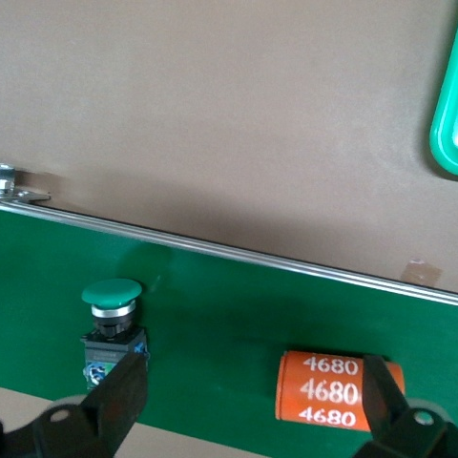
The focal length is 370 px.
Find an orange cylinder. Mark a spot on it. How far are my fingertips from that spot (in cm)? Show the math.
Where the fingertips would meet: pixel (257, 365), depth ~ 16.4 cm
Orange cylinder: pixel (332, 387), depth ~ 23.8 cm
Forward = object depth - fingertip depth = 23.8 - 16.4 = 7.4 cm
Right of the fingertips ~ 4.4 cm
Down from the fingertips ~ 4.2 cm
Distance = sqrt(forward**2 + right**2 + down**2) = sqrt(7.4**2 + 4.4**2 + 4.2**2) = 9.6 cm
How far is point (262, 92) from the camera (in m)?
0.311
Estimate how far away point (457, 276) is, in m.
0.315
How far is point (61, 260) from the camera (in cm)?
28.0
